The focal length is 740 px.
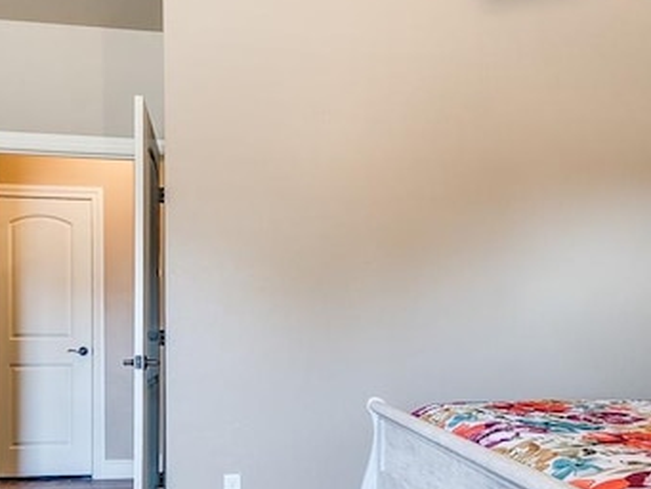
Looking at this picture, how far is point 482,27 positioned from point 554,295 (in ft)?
4.20

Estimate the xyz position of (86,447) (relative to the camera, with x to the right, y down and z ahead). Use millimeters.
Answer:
(-1660, 1436, 5335)

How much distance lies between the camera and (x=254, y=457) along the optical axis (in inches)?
124

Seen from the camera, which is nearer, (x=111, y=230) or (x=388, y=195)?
(x=388, y=195)

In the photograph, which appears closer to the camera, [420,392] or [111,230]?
[420,392]

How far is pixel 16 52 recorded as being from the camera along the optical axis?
4.04 metres

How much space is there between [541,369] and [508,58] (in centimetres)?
145

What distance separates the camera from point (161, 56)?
13.4 ft

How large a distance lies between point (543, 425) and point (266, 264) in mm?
1773

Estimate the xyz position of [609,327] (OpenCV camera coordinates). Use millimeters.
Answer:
(1338, 390, 3328)

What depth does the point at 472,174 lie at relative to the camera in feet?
10.9

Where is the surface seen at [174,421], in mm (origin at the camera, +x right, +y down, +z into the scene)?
(-625, 744, 3149)

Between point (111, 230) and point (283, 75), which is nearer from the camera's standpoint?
point (283, 75)

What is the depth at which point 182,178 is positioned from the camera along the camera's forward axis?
3207 mm

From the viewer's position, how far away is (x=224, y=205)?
3.22 metres

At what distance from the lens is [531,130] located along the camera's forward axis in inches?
133

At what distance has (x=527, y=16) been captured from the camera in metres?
3.41

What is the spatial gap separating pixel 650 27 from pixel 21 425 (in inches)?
187

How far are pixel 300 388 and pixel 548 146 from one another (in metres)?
1.59

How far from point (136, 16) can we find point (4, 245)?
2.39 metres

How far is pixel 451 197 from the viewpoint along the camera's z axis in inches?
130
